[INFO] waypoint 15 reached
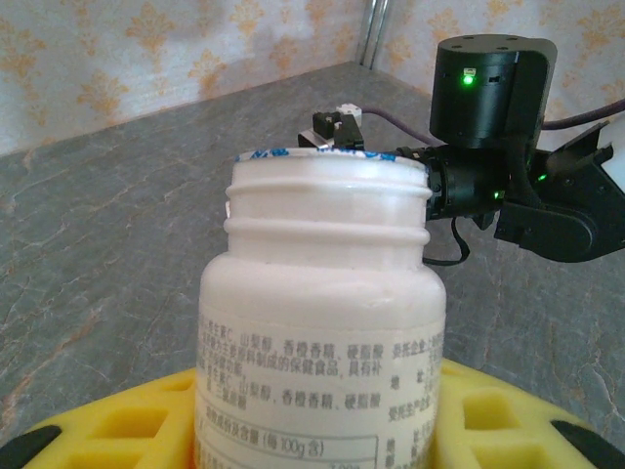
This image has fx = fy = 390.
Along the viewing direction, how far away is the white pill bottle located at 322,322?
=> around 5.4 centimetres
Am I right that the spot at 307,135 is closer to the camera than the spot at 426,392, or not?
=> nope
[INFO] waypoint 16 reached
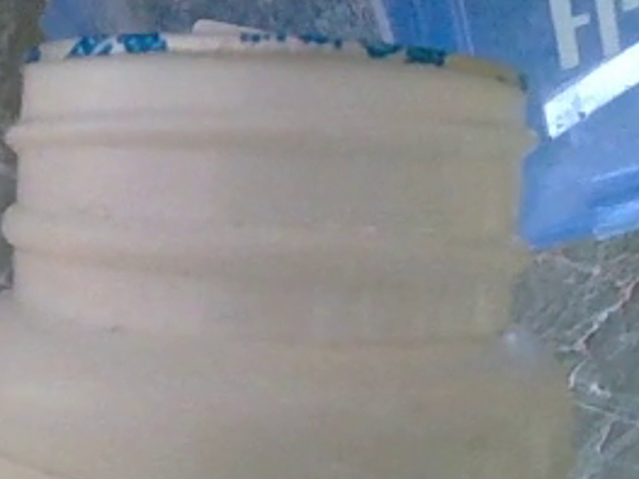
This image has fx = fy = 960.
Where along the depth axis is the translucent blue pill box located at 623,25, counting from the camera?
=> around 7.9 centimetres
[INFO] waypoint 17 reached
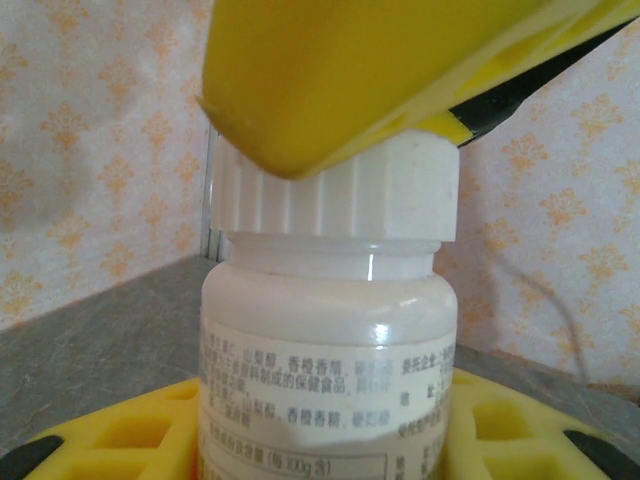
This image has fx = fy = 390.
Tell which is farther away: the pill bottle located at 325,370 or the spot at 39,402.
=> the spot at 39,402
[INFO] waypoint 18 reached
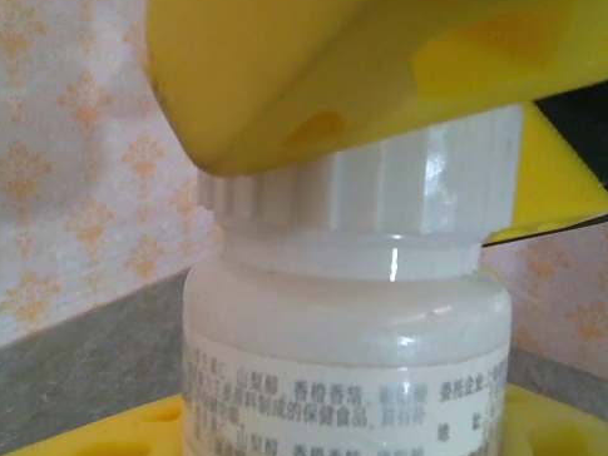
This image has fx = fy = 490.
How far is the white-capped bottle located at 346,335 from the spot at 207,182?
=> around 2.7 centimetres
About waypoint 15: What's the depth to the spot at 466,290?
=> around 35.5 centimetres
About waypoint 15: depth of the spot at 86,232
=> around 34.4 centimetres
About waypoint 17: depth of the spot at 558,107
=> around 51.8 centimetres
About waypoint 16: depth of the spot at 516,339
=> around 7.2 centimetres
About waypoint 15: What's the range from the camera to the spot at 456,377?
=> around 7.5 centimetres
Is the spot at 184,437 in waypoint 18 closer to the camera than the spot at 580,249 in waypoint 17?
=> yep
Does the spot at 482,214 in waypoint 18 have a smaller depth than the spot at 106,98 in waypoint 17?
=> yep
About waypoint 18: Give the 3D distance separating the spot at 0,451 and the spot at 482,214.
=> around 41.3 centimetres
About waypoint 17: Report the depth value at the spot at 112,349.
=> around 43.6 centimetres
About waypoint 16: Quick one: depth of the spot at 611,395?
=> around 13.3 centimetres
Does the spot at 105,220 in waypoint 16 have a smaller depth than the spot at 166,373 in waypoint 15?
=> yep
